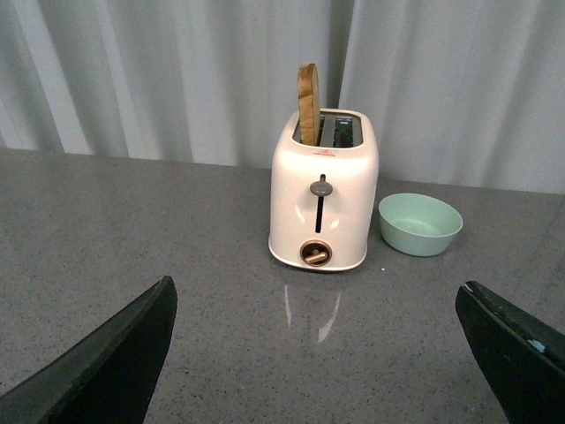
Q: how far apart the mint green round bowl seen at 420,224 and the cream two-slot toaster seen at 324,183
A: Close to 0.265 m.
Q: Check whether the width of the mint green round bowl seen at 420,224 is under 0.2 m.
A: Yes
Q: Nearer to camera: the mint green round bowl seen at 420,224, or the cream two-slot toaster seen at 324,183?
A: The cream two-slot toaster, it seems.
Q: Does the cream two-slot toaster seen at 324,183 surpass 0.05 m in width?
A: Yes
